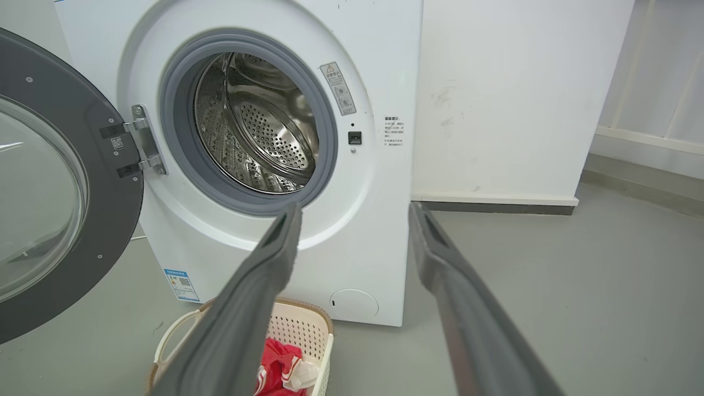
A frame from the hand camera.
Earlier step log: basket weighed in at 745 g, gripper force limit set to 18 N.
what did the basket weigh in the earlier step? The basket weighed 745 g.
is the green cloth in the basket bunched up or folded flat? The cloth in the basket is red and white, not green, and it's bunched up.
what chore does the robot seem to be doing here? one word Laundry
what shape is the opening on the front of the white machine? Round
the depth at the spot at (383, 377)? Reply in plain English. The distance between the camera and the spot at (383, 377) comes out to 58.5 cm.
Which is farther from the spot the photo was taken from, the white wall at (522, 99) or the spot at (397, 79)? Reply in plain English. Measured from the camera, the farther of the white wall at (522, 99) and the spot at (397, 79) is the white wall at (522, 99).
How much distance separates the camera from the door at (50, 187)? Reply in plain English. The door at (50, 187) is at a depth of 40.4 cm.
